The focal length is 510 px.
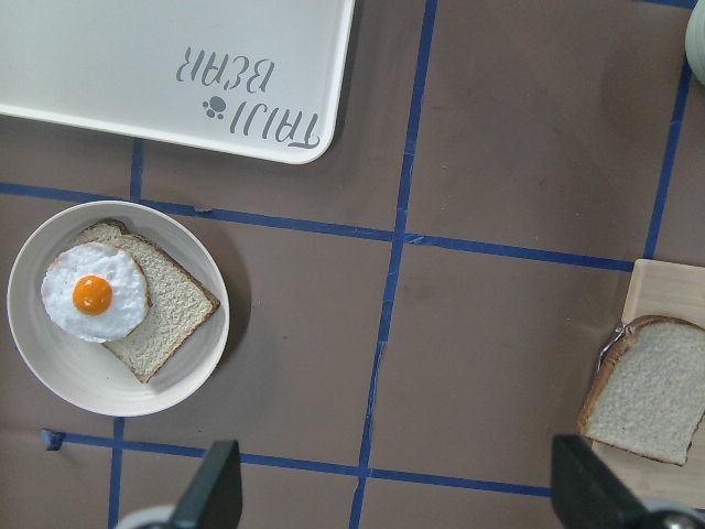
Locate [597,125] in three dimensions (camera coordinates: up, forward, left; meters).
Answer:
(0.126, 0.461, -0.219)

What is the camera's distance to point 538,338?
493 millimetres

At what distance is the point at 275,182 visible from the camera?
46.7 cm

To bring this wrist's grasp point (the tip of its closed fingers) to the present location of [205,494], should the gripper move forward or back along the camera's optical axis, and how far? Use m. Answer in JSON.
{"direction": "back", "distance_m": 0.044}

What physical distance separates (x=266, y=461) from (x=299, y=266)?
0.20 metres

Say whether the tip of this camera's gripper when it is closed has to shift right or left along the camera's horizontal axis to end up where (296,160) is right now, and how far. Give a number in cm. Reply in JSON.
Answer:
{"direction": "left", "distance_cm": 6.3}

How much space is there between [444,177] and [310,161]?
123 mm

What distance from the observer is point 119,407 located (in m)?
0.48

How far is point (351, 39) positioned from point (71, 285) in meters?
0.33

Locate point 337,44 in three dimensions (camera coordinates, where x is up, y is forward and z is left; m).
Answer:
(0.191, 0.445, 0.015)

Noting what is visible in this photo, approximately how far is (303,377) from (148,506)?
0.21 meters

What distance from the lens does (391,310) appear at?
1.595 ft

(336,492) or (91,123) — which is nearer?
(91,123)

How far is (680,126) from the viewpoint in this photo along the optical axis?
46.1 cm

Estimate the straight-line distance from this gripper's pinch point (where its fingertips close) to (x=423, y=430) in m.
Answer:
0.36

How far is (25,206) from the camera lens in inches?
18.54

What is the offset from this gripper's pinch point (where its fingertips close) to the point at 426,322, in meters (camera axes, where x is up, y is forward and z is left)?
(0.003, 0.328, -0.057)

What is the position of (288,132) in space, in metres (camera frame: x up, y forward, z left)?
(0.118, 0.459, 0.060)

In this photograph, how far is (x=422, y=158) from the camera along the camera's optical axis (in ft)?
1.52

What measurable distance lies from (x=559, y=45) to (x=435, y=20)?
0.11 meters

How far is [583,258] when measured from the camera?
48.0 cm

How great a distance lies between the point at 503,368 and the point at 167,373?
0.32 meters

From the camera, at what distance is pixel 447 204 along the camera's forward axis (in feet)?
1.54

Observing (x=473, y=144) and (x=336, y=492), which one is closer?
(x=473, y=144)
